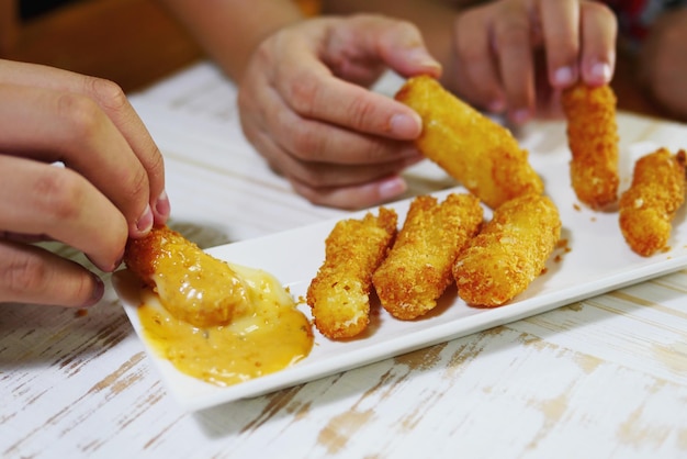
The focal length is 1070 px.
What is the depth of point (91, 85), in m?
0.367
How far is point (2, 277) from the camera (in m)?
0.349
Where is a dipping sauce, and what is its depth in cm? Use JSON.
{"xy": [237, 338], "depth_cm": 36.4}
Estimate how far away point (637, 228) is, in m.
0.403
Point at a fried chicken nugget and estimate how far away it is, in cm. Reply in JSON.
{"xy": [469, 144], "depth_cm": 45.1}
